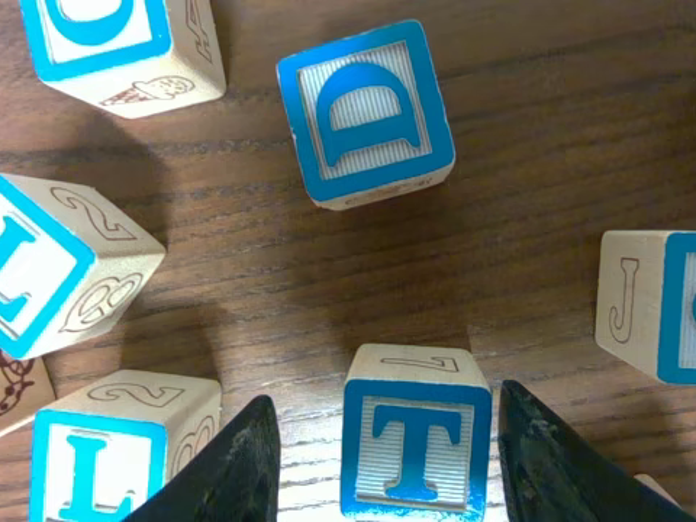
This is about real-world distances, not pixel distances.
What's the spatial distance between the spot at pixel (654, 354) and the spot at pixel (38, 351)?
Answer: It's about 129 mm.
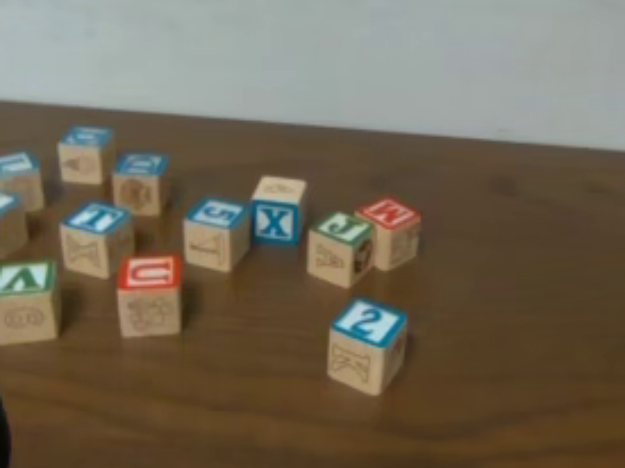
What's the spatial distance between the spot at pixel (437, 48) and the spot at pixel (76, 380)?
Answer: It's about 379 mm.
